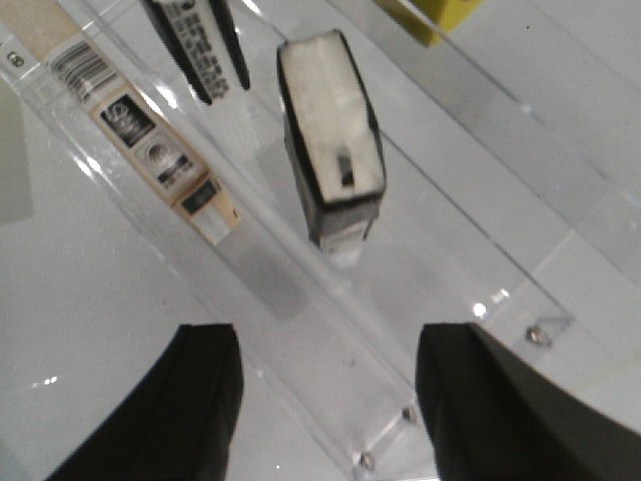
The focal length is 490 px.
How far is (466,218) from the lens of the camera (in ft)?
0.983

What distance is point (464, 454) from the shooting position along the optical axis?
0.078 m

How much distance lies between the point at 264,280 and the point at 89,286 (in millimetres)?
101

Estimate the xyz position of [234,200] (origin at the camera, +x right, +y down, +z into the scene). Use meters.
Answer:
(-0.050, -0.017, 0.298)

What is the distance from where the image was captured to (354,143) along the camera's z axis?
0.491 feet

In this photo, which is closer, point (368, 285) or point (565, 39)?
point (368, 285)

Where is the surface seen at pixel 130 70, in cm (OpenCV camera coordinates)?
(-11.8, -10.0, 31.4)

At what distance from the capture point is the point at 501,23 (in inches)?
13.14

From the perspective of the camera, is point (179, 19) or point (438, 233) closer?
point (179, 19)

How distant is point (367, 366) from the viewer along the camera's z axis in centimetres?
27.8

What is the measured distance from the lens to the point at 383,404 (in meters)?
0.273

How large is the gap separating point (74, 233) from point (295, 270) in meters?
0.133

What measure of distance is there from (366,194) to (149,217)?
18.9 centimetres

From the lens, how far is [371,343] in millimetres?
281

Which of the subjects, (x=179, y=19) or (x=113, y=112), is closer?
(x=179, y=19)

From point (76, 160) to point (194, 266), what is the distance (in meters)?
0.100

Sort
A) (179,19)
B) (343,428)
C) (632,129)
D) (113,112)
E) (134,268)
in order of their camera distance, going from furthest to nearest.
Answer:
(632,129)
(134,268)
(343,428)
(113,112)
(179,19)

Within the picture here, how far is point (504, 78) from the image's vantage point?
0.325m

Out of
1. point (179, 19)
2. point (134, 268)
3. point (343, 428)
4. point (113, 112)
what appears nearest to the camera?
point (179, 19)

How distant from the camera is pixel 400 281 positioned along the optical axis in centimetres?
29.0

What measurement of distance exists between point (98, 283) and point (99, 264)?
0.011 m

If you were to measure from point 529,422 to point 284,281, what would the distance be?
0.714ft

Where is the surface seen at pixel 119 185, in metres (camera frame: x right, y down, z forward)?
(-0.120, -0.026, 0.301)
